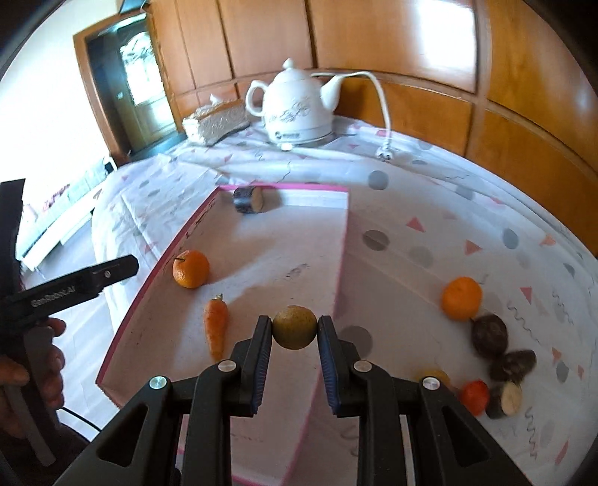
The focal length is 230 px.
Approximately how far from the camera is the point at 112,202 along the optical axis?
17.85 inches

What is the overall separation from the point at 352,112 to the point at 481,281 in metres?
0.452

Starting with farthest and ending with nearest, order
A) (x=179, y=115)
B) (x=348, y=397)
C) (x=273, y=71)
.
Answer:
(x=179, y=115) → (x=273, y=71) → (x=348, y=397)

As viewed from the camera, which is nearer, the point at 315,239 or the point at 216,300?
the point at 216,300

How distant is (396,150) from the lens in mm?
387

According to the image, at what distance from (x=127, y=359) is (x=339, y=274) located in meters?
0.234

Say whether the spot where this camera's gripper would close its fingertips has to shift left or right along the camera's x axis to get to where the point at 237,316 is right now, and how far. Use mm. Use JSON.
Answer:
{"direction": "left", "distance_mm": 52}

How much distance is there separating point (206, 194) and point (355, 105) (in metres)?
0.383

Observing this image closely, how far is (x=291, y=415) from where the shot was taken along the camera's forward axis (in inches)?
5.50

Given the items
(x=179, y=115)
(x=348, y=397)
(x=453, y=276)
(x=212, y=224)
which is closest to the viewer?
(x=348, y=397)

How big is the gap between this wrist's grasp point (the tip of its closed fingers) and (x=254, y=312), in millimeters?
81

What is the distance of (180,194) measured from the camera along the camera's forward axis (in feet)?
1.262

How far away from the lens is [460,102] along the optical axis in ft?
0.836

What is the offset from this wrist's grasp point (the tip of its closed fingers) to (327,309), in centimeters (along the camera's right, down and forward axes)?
(2.8, 0.6, 6.5)

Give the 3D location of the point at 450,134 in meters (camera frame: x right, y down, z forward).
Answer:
(0.301, -0.242, 0.314)

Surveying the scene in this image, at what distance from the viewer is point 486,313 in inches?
6.73

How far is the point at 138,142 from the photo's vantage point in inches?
117.89

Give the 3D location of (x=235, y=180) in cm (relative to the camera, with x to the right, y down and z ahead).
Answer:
(-10.2, -14.1, 37.6)

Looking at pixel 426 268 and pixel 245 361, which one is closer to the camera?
pixel 245 361

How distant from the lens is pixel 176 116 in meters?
2.055

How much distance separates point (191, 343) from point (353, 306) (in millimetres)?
150

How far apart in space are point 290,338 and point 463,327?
0.172m

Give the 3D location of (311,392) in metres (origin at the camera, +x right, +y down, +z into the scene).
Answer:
(0.013, 0.097, 0.149)

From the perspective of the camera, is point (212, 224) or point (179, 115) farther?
point (179, 115)

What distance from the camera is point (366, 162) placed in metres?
0.311

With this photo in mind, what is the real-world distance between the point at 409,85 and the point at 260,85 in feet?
1.040

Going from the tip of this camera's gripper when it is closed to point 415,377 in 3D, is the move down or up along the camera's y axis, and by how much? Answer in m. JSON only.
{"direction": "down", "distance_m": 0.057}
